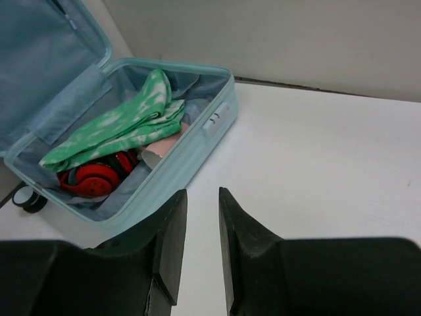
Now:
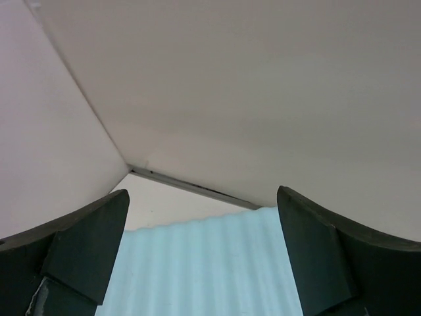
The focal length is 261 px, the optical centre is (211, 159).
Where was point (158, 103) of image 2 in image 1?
out of view
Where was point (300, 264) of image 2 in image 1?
on the gripper
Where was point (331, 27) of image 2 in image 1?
out of view
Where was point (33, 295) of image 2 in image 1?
on the gripper
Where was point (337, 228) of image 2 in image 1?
on the gripper
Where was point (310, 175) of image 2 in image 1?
[342, 20]
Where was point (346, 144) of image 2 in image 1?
out of view
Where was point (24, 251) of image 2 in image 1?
on the gripper
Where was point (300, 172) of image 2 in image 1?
[331, 19]
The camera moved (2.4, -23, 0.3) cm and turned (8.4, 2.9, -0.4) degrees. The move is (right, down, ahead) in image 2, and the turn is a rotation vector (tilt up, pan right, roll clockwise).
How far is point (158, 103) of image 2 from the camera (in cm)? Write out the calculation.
Match in image 1: out of view, so can't triangulate
Estimated depth ≈ 64.6 cm
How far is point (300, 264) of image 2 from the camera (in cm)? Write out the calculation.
Match in image 1: it moves with the camera, so can't triangulate
Estimated depth ≈ 11.2 cm
